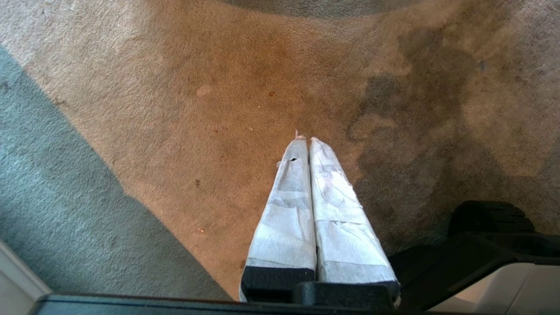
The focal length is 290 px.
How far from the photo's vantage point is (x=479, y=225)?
1.499 ft

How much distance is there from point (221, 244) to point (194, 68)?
0.339 meters

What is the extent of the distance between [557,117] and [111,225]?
2.821ft

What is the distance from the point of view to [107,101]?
1.711 feet

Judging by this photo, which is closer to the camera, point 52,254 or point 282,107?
point 282,107

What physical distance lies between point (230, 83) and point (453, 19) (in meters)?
0.401

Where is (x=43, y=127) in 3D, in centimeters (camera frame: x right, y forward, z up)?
(-45.2, 53.4, 6.8)

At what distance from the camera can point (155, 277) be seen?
579 millimetres

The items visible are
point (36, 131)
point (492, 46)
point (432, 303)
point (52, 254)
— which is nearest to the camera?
point (432, 303)

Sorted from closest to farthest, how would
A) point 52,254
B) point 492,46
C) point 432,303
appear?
point 432,303
point 492,46
point 52,254

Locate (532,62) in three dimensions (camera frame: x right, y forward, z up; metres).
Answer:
(0.438, 0.487, 0.175)

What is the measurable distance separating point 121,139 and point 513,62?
72.1 cm

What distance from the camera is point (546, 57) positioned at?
48.5 cm

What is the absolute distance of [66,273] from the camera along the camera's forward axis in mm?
586

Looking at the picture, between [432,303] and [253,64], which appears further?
[253,64]

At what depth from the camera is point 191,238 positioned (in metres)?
0.561

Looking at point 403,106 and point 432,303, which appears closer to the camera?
point 432,303

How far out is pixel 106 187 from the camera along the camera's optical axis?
21.65 inches

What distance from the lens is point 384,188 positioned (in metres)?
0.533

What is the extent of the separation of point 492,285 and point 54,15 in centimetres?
76.2

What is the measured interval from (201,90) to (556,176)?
671 millimetres

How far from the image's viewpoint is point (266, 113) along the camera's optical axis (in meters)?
0.516

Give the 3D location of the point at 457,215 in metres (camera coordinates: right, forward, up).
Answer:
(0.327, 0.516, -0.095)
